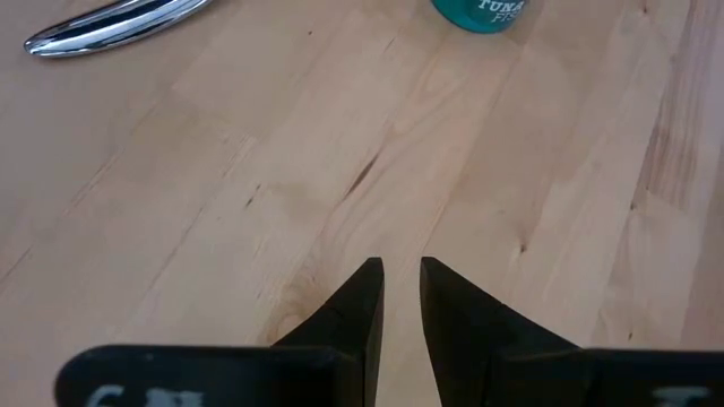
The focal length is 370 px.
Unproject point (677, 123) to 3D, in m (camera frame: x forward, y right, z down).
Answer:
(0.227, 0.195, -0.052)

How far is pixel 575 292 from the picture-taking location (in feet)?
0.60

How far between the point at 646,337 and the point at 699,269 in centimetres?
5.6

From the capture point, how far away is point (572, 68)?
220 mm

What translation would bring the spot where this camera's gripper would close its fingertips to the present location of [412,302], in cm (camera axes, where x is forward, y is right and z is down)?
(5.6, 1.1, 2.4)

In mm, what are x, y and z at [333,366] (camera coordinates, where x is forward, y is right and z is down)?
(35, -3, 15)

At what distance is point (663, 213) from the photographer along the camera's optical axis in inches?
8.15

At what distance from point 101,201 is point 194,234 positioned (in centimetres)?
4.0

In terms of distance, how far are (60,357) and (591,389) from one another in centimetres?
17.2

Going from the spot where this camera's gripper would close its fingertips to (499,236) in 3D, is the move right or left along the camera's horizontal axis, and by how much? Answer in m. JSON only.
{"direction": "right", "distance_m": 0.057}

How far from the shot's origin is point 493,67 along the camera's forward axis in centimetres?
20.8

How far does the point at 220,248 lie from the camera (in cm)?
15.5

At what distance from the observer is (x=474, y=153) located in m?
0.19

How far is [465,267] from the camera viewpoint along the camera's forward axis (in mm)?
175

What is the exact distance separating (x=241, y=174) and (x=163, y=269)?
51mm

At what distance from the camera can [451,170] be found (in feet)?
0.61

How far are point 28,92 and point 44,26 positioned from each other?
0.03m

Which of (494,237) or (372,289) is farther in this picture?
(494,237)

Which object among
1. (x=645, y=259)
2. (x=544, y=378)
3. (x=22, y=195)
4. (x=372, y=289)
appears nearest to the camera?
(x=544, y=378)

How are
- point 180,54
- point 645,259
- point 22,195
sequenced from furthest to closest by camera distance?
point 645,259
point 180,54
point 22,195

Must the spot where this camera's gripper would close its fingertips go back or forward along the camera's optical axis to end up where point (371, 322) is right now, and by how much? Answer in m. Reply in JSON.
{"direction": "back", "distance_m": 0.043}

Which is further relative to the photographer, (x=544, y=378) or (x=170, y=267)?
(x=170, y=267)

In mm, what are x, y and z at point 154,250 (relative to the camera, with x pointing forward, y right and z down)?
(150, -87, 18)

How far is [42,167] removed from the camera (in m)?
0.15

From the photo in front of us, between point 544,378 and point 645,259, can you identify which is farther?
point 645,259

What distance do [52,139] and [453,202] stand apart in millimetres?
180

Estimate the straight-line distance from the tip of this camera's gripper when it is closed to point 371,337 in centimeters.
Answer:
4.5
